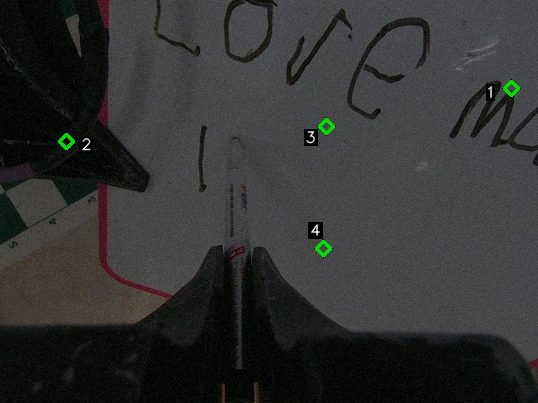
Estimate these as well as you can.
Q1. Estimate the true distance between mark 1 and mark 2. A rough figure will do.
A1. approx 8 in

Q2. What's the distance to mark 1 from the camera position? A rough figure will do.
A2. It's about 6 in away.

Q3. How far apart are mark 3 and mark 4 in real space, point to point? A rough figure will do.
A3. Around 3 in, point to point.

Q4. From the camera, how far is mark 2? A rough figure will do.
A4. I'd estimate 6 in.

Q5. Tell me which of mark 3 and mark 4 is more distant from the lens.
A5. Mark 4 lies farther out.

